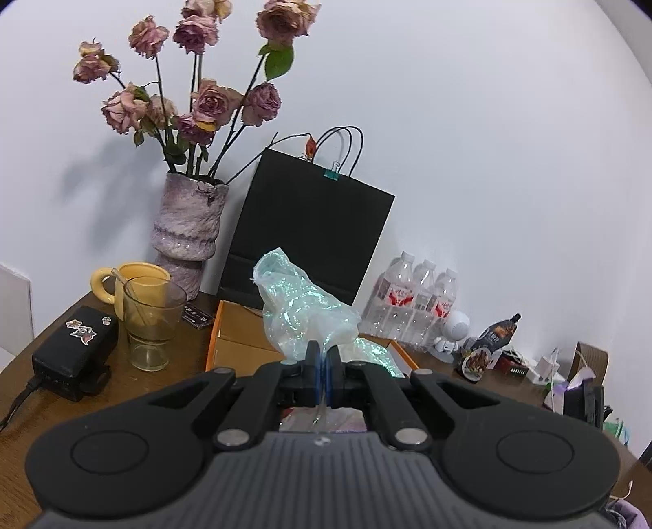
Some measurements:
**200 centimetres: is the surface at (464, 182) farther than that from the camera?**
no

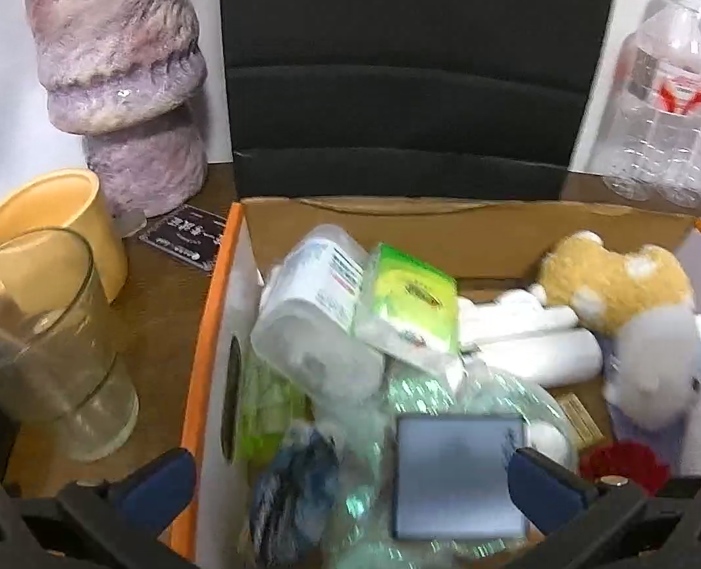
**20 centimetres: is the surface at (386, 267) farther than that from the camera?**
yes

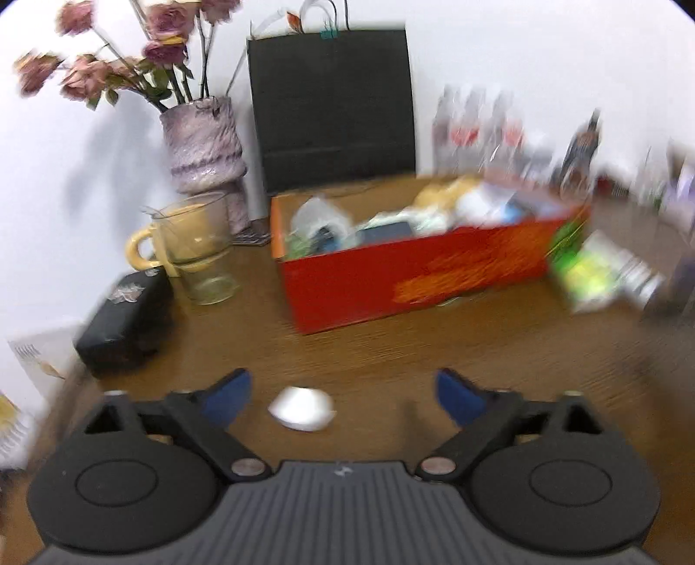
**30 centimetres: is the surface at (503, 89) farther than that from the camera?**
yes

